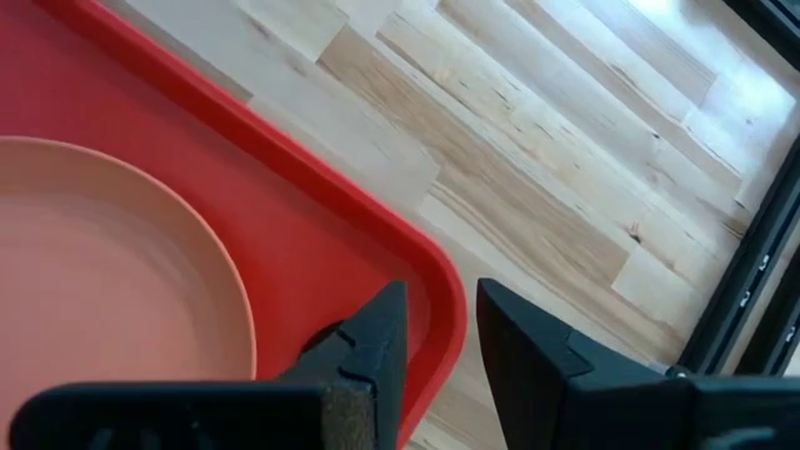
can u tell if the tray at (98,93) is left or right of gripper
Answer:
Left
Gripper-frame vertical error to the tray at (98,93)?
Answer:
Up 4.6 cm
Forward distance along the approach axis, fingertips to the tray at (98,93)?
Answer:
17.6 cm
